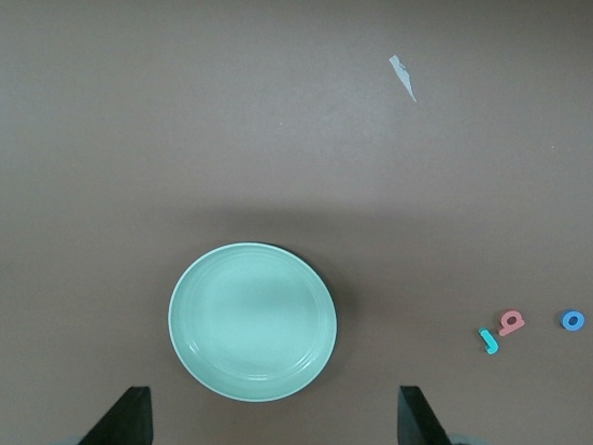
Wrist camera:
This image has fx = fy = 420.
(1) Camera distance of the spot at (163, 282)? Answer in a sentence.
Solution: The spot at (163, 282) is at a depth of 51.1 centimetres.
(2) Is the spot at (592, 205) further back in the scene than the spot at (113, 441)? Write 1 for yes and 0 for no.
Solution: 1
(3) What distance separates the spot at (461, 371) from the camera? Answer in a sentence.
Solution: The z-distance from the camera to the spot at (461, 371) is 50.4 centimetres.
(4) Compute the depth of the spot at (92, 46) in camera coordinates. Answer in a sentence.
Solution: As far as I can tell, the spot at (92, 46) is 47.6 centimetres from the camera.
(5) What's the depth of the spot at (372, 14) in this frame? Answer in a sentence.
Solution: The spot at (372, 14) has a depth from the camera of 45.4 centimetres.
(6) Please compute the straight-line distance between the spot at (163, 282) and the spot at (198, 79). Reply in plain English.
Solution: Straight-line distance, the spot at (163, 282) to the spot at (198, 79): 24.3 centimetres.
(7) Depth of the spot at (198, 79) from the viewer? Answer in a sentence.
Solution: Looking through the camera, the spot at (198, 79) is about 47.4 centimetres away.
(8) How far is the spot at (592, 205) away from the spot at (92, 46)? Answer in a sentence.
Solution: The spot at (592, 205) and the spot at (92, 46) sit about 59.4 centimetres from each other.
